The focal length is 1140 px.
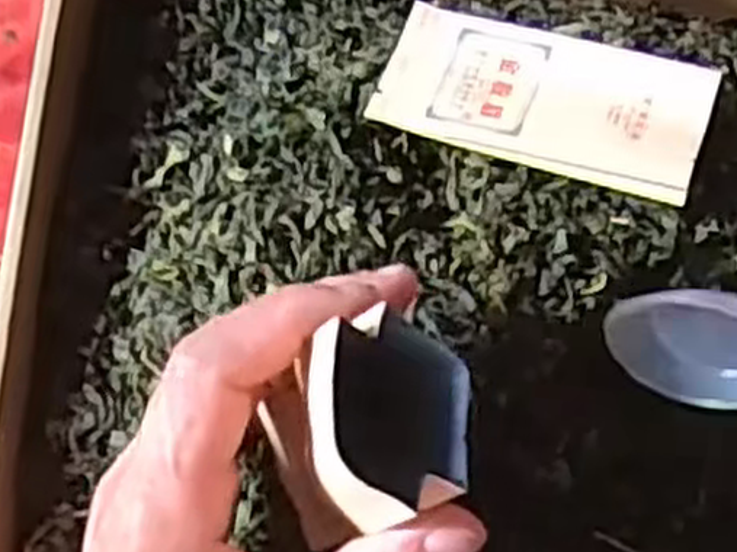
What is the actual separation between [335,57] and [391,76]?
0.028 meters

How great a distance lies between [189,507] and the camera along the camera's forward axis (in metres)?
0.265

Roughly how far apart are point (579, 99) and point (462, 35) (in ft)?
0.160

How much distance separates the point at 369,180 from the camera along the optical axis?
1.252 feet

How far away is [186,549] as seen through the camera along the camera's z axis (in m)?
0.265

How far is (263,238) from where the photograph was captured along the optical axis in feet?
1.218

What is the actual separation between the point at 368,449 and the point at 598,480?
0.617 feet

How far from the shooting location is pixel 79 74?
423mm

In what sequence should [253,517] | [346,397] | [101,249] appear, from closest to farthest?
[346,397] → [253,517] → [101,249]

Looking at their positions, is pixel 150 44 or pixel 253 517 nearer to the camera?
pixel 253 517

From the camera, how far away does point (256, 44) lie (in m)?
0.428

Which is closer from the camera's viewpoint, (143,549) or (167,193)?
(143,549)

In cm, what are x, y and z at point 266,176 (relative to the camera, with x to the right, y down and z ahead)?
(-3.3, -3.3, 38.3)

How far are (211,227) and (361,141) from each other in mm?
58

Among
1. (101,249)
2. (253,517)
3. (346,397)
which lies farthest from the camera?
(101,249)

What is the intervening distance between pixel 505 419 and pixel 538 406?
0.94 inches

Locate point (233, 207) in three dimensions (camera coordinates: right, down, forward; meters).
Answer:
(-0.044, -0.022, 0.379)

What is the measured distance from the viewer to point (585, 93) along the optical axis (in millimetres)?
383

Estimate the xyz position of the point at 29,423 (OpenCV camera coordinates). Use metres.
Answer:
(-0.110, 0.048, 0.379)

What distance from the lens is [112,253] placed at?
392 mm

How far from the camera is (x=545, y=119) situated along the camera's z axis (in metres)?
0.378

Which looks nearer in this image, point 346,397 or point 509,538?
point 346,397

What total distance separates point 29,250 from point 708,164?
8.88 inches
